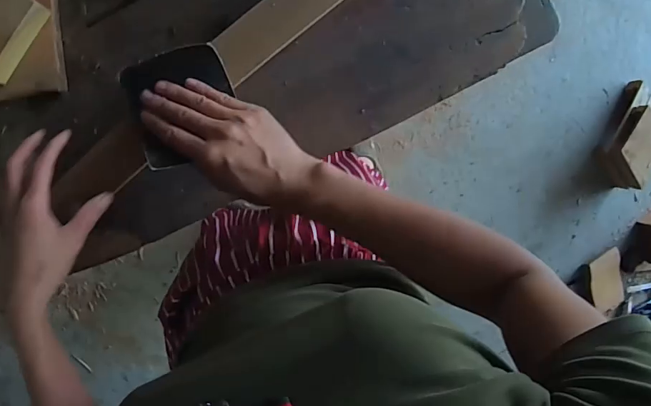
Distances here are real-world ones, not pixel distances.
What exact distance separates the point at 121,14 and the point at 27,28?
109 millimetres

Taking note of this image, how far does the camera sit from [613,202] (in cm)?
147.3

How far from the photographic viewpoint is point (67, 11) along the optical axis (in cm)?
40.7

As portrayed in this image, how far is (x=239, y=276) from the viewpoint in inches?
16.22

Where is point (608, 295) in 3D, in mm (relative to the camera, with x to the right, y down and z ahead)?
(1114, 374, 1432)

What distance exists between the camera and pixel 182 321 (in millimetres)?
428

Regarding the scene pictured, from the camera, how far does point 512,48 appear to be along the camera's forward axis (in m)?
0.483

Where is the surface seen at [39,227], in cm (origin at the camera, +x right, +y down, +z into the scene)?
(-23.6, 2.5, 31.1)

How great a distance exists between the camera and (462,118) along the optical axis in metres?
1.342

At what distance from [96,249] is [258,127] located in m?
0.238

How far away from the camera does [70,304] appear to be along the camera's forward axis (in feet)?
4.115

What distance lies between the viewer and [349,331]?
0.702 ft

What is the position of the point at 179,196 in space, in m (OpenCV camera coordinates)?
(-0.154, -0.006, 0.449)

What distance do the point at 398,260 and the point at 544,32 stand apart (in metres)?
0.376

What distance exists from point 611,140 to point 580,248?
0.414 metres

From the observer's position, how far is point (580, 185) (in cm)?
142.3
